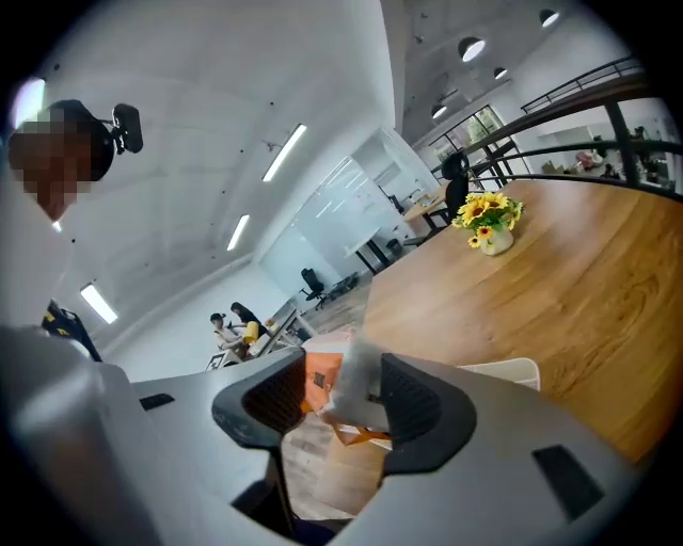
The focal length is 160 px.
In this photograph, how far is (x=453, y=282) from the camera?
1.416 ft

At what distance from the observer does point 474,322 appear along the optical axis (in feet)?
0.924

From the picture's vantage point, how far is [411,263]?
74.8 centimetres

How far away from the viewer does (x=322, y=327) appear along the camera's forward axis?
3114mm

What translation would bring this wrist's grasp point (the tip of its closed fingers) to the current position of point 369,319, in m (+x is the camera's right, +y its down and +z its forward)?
(0.115, 0.127, 0.523)

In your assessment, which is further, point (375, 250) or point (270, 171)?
point (375, 250)

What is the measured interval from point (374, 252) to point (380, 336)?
2.829 m

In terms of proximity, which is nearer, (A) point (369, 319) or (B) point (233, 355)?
(B) point (233, 355)

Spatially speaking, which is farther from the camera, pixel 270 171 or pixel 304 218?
pixel 304 218

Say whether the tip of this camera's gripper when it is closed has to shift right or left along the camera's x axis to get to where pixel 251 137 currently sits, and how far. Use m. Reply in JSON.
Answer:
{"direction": "left", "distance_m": 1.642}

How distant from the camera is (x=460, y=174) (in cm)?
80.6

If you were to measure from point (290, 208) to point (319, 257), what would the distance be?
1.485 meters

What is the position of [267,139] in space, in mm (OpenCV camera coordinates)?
(-1468, -2645, 2421)

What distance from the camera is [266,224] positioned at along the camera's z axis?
4246mm

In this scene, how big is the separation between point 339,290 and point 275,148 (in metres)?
3.673

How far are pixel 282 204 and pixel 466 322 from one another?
14.625 feet

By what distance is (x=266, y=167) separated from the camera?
122.21 inches

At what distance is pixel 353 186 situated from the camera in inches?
128.00

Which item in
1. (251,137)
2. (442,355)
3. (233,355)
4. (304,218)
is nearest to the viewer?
(233,355)

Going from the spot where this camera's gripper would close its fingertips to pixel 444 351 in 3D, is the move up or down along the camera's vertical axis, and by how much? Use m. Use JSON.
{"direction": "down", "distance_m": 0.109}

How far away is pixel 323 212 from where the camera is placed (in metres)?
3.691

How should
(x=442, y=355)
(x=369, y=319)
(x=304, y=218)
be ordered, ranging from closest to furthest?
(x=442, y=355)
(x=369, y=319)
(x=304, y=218)

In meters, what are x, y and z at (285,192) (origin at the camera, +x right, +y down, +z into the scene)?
(-1.444, -2.078, 3.687)

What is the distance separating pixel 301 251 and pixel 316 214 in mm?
1096

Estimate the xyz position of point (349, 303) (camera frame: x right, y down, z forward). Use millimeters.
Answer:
(136, 580, 3217)

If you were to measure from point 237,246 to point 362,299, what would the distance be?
13.860 ft

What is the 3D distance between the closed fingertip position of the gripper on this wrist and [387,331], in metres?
0.430
